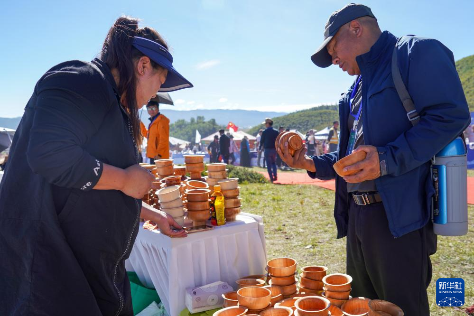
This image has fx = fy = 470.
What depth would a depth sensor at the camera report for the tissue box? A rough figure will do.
7 feet
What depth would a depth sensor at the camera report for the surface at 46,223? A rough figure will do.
4 feet
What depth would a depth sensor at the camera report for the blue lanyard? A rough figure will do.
6 feet
